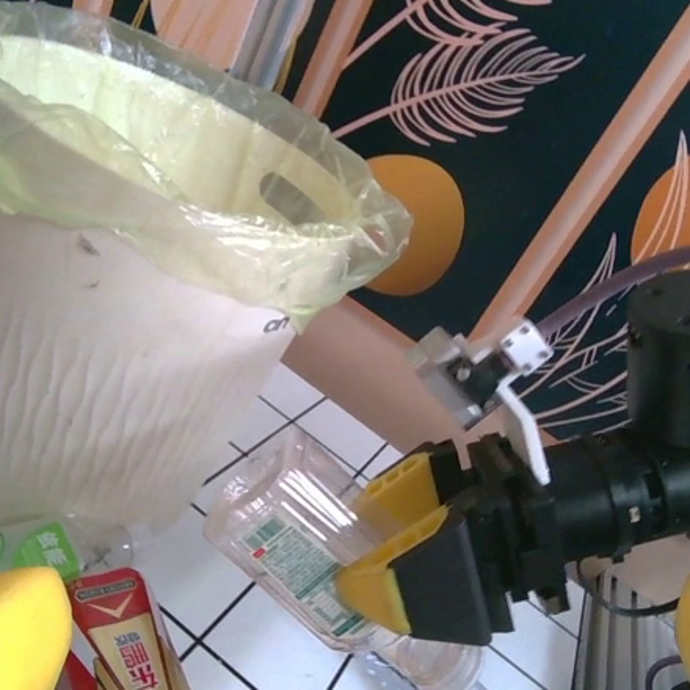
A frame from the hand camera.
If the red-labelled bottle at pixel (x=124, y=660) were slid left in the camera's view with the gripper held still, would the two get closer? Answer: No.
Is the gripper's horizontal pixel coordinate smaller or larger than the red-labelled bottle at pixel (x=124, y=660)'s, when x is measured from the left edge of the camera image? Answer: Larger.
